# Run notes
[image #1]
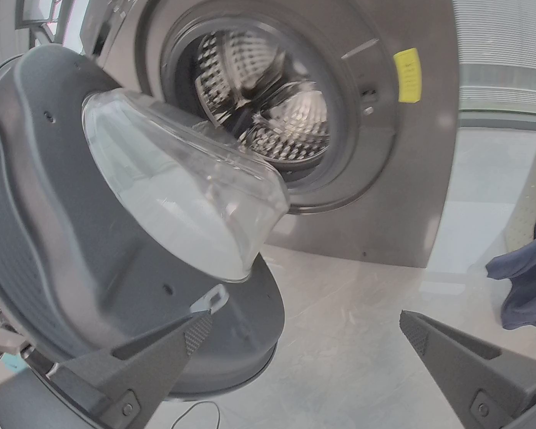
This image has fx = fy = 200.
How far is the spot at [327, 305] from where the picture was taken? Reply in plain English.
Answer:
The spot at [327, 305] is at a depth of 506 mm.
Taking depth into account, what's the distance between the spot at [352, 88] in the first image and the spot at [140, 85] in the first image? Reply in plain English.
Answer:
The Euclidean distance from the spot at [352, 88] in the first image to the spot at [140, 85] in the first image measures 383 mm.
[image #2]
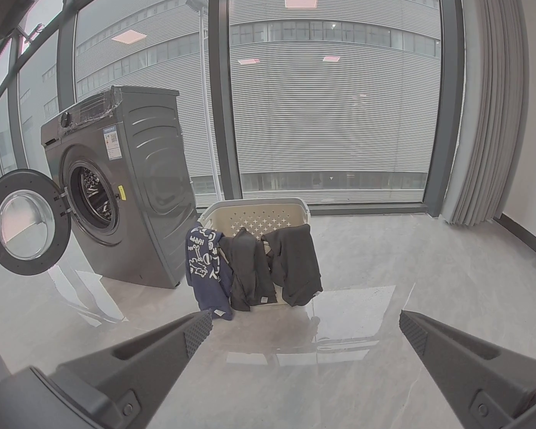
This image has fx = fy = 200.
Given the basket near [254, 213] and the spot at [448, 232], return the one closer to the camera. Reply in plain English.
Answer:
Between the basket near [254, 213] and the spot at [448, 232], the lens is nearest to the basket near [254, 213].
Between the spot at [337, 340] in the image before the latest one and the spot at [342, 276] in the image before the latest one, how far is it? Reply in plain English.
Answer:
The distance of the spot at [342, 276] in the image before the latest one from the spot at [337, 340] in the image before the latest one is about 181 mm.
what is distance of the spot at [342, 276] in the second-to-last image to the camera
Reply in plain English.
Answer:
Judging by eye, the spot at [342, 276] in the second-to-last image is 534 mm from the camera.
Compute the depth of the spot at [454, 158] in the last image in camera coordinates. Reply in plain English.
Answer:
The image puts the spot at [454, 158] in the last image at a depth of 954 mm.
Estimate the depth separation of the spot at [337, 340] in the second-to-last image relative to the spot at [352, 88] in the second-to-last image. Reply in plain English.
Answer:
Relative to the spot at [352, 88] in the second-to-last image, the spot at [337, 340] in the second-to-last image is further back by 247 mm.
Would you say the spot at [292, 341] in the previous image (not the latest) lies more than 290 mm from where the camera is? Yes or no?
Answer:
Yes.
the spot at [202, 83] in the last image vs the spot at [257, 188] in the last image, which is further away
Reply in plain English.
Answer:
Between the spot at [202, 83] in the last image and the spot at [257, 188] in the last image, the more distant from the lens is the spot at [257, 188] in the last image.
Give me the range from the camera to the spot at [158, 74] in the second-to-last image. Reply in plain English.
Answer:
The estimated depth of the spot at [158, 74] in the second-to-last image from the camera is 282 mm.
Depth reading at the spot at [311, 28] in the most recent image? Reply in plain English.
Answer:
From the lens, the spot at [311, 28] in the most recent image is about 915 mm away.
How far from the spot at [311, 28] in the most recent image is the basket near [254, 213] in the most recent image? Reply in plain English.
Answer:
The direct distance between the basket near [254, 213] in the most recent image and the spot at [311, 28] in the most recent image works out to 1168 mm.
